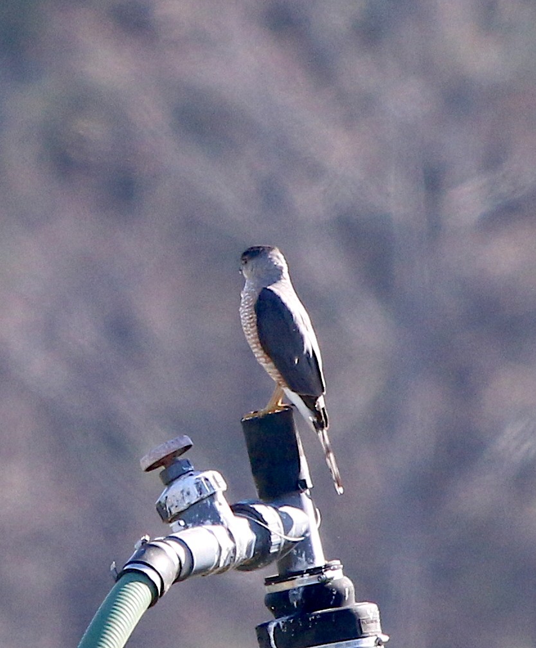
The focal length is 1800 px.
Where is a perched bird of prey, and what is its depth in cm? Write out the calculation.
Position in the image: (285, 342)
Opposite edges: (251, 249), (337, 492)
Apparent size = √((337 − 251)² + (492 − 249)²) = 258 px
Real size ≈ 43.8 cm
Depth = focal length × real size ÷ apparent size = 1800 × 43.8 ÷ 258 = 305.6 cm
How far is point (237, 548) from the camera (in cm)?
199.1
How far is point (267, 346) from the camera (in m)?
3.073
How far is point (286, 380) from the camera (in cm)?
299.3
